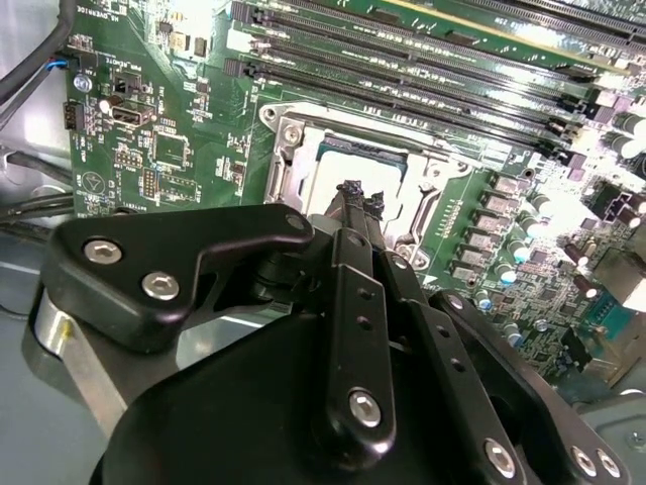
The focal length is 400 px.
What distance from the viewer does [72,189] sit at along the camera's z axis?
0.230 metres

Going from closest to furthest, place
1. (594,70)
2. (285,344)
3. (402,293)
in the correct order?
(285,344) → (402,293) → (594,70)

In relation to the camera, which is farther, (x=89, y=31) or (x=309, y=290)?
(x=89, y=31)

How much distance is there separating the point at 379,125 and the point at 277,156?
49mm

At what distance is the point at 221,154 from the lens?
196mm

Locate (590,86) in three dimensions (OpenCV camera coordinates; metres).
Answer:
(0.112, -0.064, 0.164)

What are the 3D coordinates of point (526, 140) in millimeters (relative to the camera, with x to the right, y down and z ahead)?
(93, -45, 180)

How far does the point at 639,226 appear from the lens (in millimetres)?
198

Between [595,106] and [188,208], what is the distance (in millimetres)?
192

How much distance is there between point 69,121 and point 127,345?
6.50 inches

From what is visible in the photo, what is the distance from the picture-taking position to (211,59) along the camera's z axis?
176 mm

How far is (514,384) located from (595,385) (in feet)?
0.567

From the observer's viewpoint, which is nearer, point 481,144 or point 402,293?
point 402,293

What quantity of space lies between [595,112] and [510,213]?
5.8cm

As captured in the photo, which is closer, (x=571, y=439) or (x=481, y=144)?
(x=571, y=439)

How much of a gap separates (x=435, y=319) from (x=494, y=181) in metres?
0.118

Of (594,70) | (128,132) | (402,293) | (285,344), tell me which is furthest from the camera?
(128,132)

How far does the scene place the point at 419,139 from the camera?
0.604ft

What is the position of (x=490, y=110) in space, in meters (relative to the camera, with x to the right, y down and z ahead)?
(0.074, -0.057, 0.175)

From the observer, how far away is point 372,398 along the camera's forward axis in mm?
65

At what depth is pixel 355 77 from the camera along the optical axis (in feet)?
0.566

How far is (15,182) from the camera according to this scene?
0.231 metres

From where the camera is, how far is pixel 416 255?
214mm
